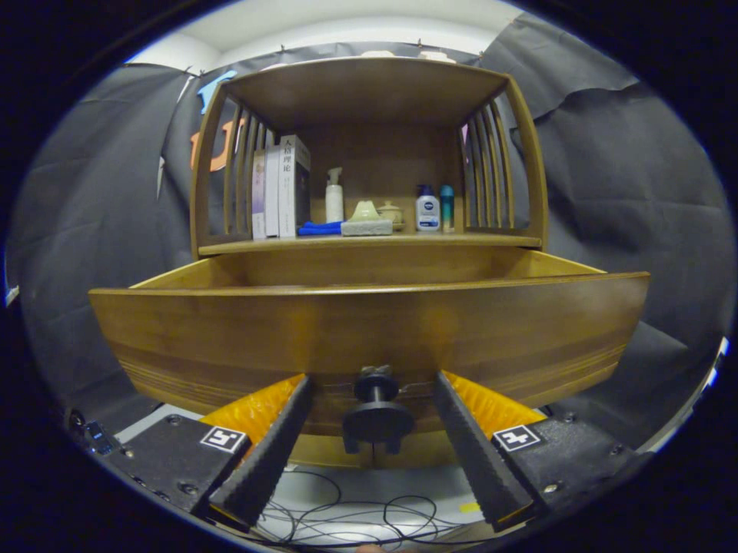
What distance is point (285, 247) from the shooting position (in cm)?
31.4

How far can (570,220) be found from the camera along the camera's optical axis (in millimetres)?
683

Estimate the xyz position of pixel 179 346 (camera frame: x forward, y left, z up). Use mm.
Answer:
(131, 137, -57)

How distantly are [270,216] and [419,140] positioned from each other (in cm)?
47.2

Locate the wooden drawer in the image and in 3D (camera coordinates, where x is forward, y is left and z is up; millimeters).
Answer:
(369, 329), at (128, 0, -32)

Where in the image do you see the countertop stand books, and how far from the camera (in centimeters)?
[281, 188], 48.0 centimeters

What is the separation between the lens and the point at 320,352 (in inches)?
5.16

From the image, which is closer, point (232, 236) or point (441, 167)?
point (232, 236)

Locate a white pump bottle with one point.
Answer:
(334, 197)

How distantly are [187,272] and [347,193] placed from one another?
485mm

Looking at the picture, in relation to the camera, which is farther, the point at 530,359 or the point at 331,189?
the point at 331,189

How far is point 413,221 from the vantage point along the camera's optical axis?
0.65m

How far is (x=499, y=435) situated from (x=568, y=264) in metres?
0.26

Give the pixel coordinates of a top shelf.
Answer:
[369,87]

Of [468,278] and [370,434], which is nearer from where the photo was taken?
[370,434]

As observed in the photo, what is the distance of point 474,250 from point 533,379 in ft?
1.03

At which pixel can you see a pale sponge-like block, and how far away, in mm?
[367, 226], 327 mm

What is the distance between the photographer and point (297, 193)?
51.0 centimetres

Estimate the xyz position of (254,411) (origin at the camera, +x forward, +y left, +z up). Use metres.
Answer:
(0.088, 0.054, -0.071)

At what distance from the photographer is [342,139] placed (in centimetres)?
59.5

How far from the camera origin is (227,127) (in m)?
0.77

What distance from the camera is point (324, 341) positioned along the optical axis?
129 millimetres

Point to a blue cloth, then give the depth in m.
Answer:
[319, 227], 0.511 m
